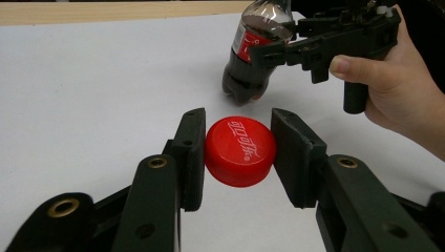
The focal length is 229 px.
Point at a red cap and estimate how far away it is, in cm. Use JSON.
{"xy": [241, 151], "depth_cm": 9.5}
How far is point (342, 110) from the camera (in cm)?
39.5
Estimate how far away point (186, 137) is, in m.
0.086
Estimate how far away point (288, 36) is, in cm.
24.8
